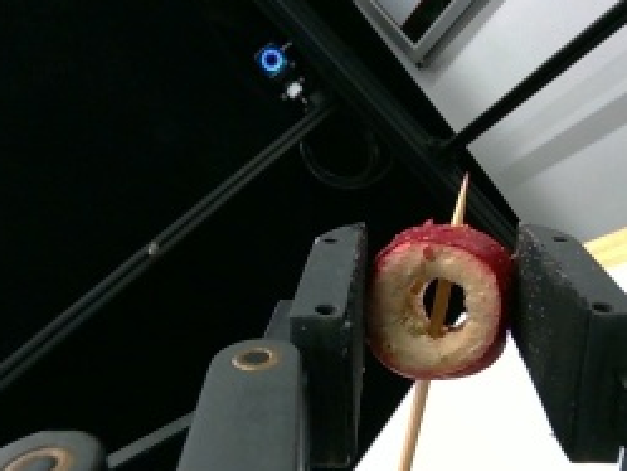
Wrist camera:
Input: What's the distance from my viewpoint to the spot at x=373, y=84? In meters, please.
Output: 1.7
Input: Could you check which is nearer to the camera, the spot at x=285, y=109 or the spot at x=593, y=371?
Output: spot at x=593, y=371
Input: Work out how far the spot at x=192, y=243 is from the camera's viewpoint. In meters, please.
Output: 1.5
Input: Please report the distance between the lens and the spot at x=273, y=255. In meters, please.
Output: 1.5
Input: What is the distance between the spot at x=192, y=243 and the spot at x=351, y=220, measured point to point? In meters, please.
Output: 0.5
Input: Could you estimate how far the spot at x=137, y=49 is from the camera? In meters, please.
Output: 1.5
